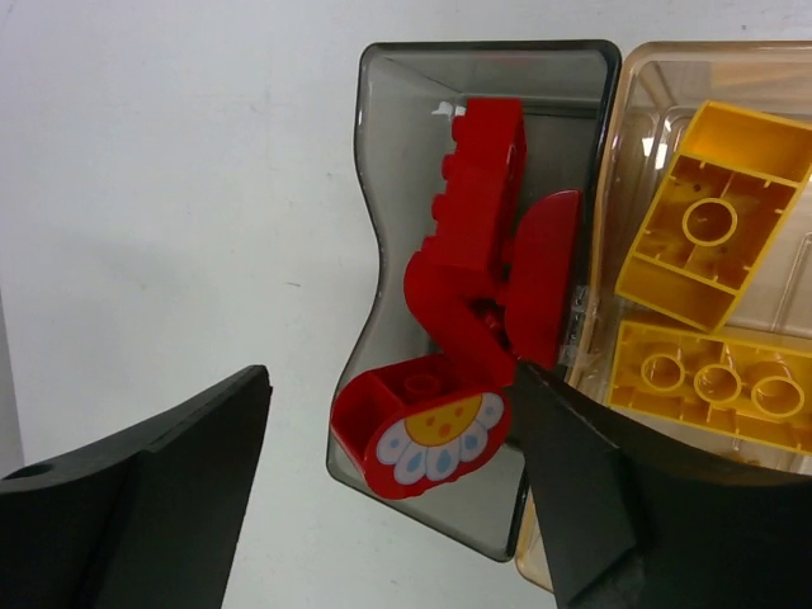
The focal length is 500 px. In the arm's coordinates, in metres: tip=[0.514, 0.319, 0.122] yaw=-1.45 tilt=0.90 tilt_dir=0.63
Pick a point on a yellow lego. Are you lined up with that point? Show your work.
Yellow lego: at (740, 168)
Spot straight below the gripper: (463, 344)
Offset right in the picture ≈ 0.085 m
Offset up in the picture ≈ 0.056 m
Picture right, in the arm's axes = (cos(yaw), sin(yaw)) = (cos(-1.45), sin(-1.45)) = (0.121, -0.993)
Picture up, in the arm's axes = (-sin(yaw), cos(yaw)) = (0.993, 0.121)
Move = offset right × picture right + offset up × picture up = 0.085 × (0.121, -0.993) + 0.056 × (0.993, 0.121) = (0.066, -0.078) m
Goal = tip + move = (0.514, 0.319) + (0.066, -0.078) = (0.580, 0.241) m
Length of the move = √(0.066² + (-0.078)²) = 0.102 m
Lined up (within 0.02 m)? 0.102 ≥ 0.02, so no
